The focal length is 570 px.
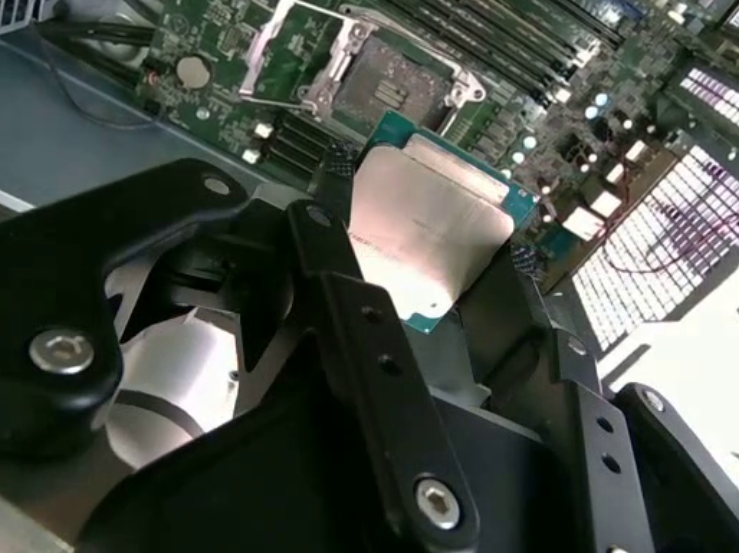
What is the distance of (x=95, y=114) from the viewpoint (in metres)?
0.34

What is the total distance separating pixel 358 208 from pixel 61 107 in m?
0.27

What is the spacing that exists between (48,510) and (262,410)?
1.00 inches

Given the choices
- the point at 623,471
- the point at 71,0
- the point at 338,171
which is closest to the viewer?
the point at 623,471

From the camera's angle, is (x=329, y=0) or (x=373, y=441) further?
(x=329, y=0)

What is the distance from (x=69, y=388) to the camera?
0.200 feet

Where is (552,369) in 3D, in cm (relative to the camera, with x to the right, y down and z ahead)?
(3.5, 1.8, 10.8)

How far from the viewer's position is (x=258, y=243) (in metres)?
0.10

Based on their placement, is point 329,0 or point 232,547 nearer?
point 232,547

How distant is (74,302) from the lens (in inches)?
2.76

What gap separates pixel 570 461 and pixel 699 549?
0.090ft

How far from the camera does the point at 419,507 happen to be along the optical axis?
0.199 ft

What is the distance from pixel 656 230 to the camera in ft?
1.06

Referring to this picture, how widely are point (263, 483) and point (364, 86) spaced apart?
1.056 feet

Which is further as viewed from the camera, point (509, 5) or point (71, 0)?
point (71, 0)

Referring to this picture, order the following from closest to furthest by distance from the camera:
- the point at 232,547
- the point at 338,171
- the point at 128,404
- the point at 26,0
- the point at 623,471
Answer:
the point at 232,547, the point at 623,471, the point at 338,171, the point at 26,0, the point at 128,404

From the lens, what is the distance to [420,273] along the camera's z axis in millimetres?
152

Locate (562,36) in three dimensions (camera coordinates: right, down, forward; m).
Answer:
(0.114, -0.142, 0.331)

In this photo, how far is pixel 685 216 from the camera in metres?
0.31

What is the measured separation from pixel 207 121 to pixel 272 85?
5.1 cm

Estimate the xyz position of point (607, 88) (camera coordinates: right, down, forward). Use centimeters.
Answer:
(14.7, -11.7, 34.7)

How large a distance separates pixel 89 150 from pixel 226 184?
0.813 feet

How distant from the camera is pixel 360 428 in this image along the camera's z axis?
6.9 cm
